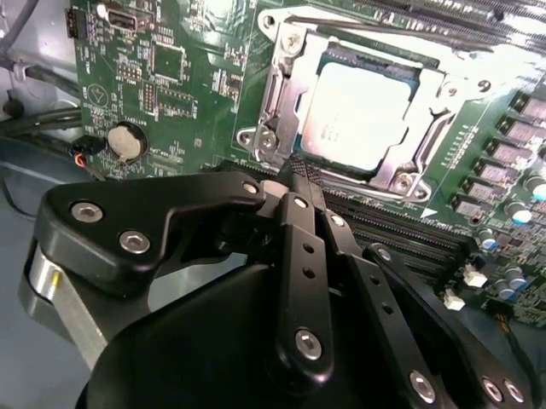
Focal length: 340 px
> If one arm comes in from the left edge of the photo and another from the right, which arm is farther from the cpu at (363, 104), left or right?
left
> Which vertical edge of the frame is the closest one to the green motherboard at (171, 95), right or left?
left
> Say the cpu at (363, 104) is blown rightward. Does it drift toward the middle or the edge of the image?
the edge
